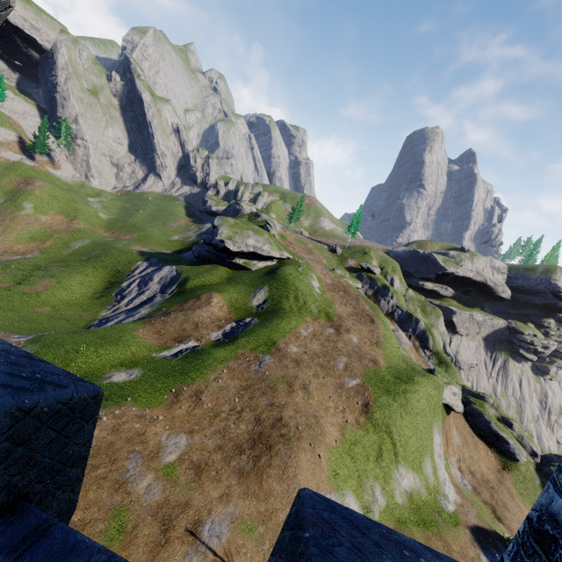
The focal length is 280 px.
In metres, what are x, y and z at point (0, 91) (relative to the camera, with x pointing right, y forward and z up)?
(-62.53, 62.62, 42.17)

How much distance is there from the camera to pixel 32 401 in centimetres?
162

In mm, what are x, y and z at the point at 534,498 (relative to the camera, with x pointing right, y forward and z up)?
(26145, 29000, -22430)

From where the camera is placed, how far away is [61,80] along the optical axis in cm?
7144

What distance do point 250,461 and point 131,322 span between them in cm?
2015

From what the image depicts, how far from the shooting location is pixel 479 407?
34.2 m

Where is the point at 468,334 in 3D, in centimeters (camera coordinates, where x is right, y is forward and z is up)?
(4320, 6475, -1224)

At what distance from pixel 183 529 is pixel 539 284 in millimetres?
83849

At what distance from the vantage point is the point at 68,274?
42000 mm

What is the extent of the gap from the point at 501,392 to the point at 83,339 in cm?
8090

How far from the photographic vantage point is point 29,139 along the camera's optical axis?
66.3 m

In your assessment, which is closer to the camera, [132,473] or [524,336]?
[132,473]

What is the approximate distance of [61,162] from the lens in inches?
2746

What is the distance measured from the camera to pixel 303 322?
105 feet

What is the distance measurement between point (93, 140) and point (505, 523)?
102300 millimetres

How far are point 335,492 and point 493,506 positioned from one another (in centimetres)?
2008

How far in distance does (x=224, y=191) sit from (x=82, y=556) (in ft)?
274

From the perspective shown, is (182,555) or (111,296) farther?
(111,296)

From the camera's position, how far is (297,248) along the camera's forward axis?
2221 inches

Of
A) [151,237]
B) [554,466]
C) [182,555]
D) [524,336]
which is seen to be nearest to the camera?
[182,555]

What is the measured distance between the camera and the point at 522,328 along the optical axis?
6444 centimetres

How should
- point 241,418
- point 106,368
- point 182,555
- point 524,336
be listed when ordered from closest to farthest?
1. point 182,555
2. point 241,418
3. point 106,368
4. point 524,336

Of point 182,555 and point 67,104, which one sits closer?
point 182,555
